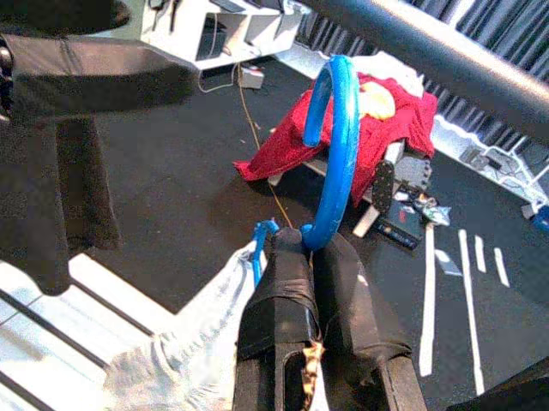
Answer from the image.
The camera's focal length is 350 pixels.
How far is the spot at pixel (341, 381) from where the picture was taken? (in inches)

~2.4 inches

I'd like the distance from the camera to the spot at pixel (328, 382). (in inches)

~2.6 inches

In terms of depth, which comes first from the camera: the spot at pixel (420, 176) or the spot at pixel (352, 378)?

the spot at pixel (352, 378)

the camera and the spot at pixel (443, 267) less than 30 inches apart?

no

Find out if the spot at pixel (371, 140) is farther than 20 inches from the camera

yes

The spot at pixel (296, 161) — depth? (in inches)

~50.0 inches

